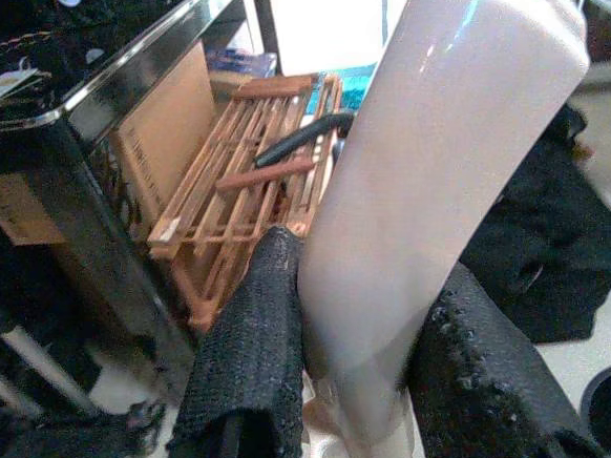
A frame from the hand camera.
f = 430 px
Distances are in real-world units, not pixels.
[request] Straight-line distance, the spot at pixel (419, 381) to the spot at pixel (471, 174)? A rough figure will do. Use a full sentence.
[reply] The straight-line distance between the spot at pixel (419, 381) and the spot at pixel (471, 174) is 4 centimeters.
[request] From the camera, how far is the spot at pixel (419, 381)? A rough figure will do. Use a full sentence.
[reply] Along the camera's viewing axis, the spot at pixel (419, 381) is 7 centimeters out.
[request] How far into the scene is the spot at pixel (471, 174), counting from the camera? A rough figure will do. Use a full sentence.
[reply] In this image, the depth of the spot at pixel (471, 174) is roughly 6 centimeters.
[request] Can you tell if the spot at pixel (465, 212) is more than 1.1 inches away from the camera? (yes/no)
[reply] Yes.
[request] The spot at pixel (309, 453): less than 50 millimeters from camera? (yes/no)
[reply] No.
